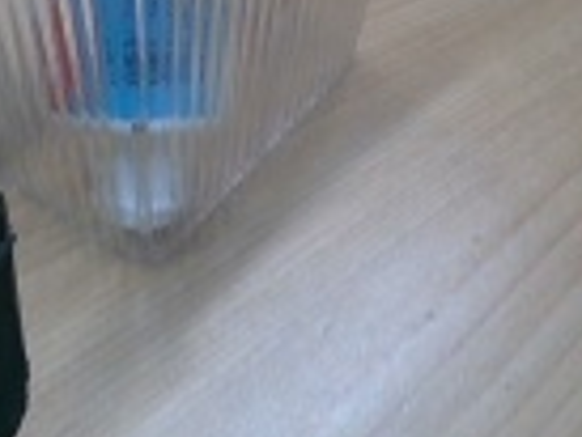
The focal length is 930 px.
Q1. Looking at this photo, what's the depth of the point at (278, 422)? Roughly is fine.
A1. 8 inches.

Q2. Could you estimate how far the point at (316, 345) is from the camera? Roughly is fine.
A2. 9 inches.

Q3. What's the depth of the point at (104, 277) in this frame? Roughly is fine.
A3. 9 inches.

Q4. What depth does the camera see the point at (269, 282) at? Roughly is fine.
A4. 9 inches.

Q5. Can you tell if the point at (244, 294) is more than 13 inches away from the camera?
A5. No.

